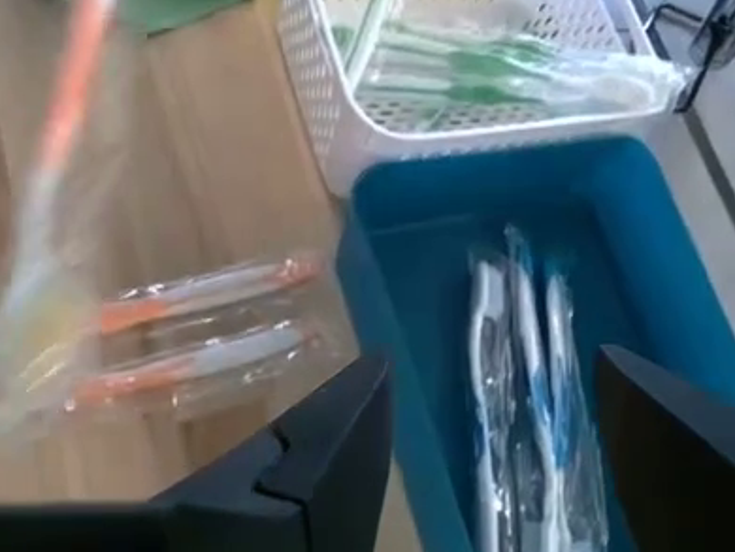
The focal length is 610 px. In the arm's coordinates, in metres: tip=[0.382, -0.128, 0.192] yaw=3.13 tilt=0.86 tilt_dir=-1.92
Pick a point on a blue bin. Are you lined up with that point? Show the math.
Blue bin: pixel (658, 319)
Going straight down, the gripper lands at: (315, 476)
Offset right in the picture ≈ 0.192 m
Offset up in the picture ≈ 0.094 m
Picture right, in the arm's axes = (cos(yaw), sin(yaw)) = (cos(3.13), sin(3.13)) = (-1.000, 0.012)
Picture up, in the arm's axes = (-sin(yaw), cos(yaw)) = (-0.012, -1.000)
Move = offset right · picture right + offset up · picture up = 0.192 · (-1.000, 0.012) + 0.094 · (-0.012, -1.000) = (-0.193, -0.092) m
Goal = tip + move = (0.382, -0.128) + (-0.193, -0.092) = (0.189, -0.220) m
Length of the move = √((-0.193)² + (-0.092)²) = 0.214 m
Lined up (within 0.02 m)? 0.214 ≥ 0.02, so no
